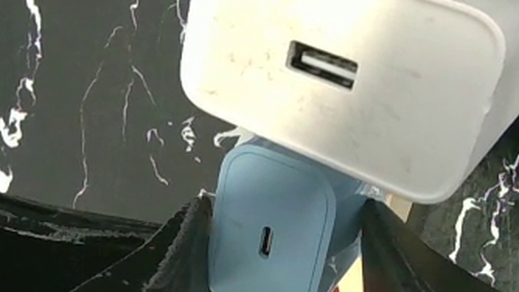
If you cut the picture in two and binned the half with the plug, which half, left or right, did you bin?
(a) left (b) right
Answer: (b) right
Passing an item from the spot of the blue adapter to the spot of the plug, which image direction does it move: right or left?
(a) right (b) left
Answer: (a) right
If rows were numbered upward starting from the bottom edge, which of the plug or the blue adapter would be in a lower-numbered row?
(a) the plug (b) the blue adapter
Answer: (b) the blue adapter
